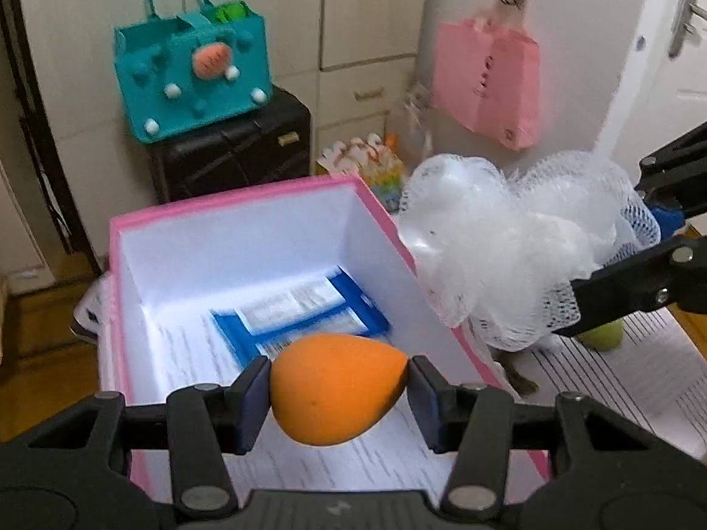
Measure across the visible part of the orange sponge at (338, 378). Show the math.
Real size ≈ 3.6 cm
Edges: (338, 334), (338, 443)
Size in pixels = 443 - 334 = 109 px
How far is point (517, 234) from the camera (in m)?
0.124
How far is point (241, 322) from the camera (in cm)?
36.7
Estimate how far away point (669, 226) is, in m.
0.131
